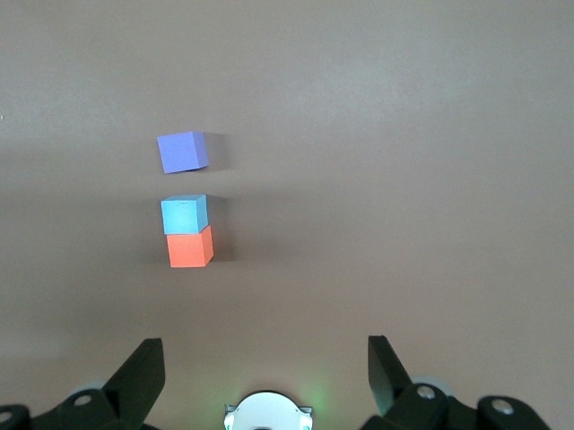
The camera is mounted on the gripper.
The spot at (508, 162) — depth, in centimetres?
Its depth is about 60.3 cm.
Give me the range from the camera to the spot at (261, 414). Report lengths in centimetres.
It's 68.8 cm away.
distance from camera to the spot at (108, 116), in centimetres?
About 61.2 cm.
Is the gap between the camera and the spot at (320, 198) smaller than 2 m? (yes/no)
yes
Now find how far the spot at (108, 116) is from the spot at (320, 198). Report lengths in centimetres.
They're about 40.6 cm apart.
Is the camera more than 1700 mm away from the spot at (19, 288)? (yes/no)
no
